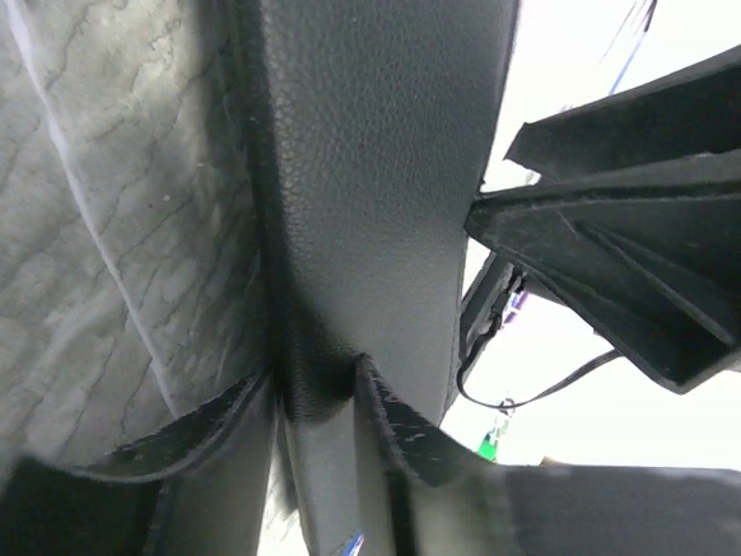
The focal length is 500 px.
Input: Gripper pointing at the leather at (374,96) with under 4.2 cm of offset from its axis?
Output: No
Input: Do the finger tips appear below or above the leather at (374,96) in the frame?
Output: Below
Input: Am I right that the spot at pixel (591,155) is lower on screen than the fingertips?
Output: No
